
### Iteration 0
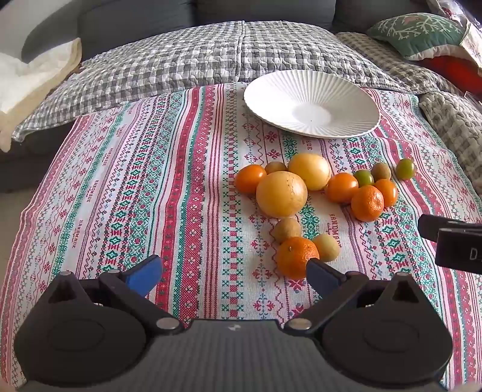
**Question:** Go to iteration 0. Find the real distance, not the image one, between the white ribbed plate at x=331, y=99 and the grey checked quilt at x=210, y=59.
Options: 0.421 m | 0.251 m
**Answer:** 0.251 m


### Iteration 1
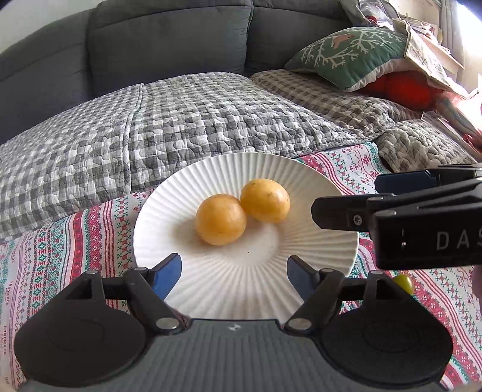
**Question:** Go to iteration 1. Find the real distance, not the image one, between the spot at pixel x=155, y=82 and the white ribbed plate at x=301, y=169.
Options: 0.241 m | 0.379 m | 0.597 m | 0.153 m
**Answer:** 0.597 m


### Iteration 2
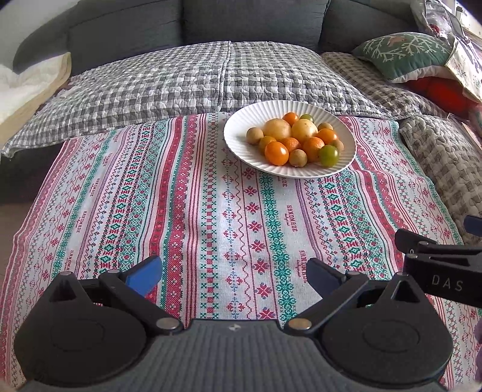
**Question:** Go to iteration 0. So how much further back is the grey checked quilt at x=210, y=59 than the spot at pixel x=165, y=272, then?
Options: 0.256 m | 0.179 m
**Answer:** 0.179 m

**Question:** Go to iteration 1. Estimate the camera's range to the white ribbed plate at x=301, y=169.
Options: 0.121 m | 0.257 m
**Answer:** 0.257 m

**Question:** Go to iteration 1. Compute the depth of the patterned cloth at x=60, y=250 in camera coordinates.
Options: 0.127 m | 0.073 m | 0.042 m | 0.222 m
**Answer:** 0.222 m

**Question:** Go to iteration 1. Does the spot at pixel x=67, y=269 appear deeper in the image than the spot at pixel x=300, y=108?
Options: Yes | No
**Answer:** No

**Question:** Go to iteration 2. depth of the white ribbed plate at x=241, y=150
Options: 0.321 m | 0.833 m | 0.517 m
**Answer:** 0.321 m

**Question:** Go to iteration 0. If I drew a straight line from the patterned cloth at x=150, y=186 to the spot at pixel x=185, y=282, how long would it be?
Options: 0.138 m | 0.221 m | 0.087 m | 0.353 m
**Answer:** 0.138 m

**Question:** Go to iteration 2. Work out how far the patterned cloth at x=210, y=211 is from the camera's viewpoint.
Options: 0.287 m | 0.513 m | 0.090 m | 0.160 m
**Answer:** 0.287 m

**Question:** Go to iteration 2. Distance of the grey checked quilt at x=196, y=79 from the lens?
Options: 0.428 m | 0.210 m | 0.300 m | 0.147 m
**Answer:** 0.428 m

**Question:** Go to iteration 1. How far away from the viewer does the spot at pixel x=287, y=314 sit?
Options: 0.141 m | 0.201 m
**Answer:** 0.141 m

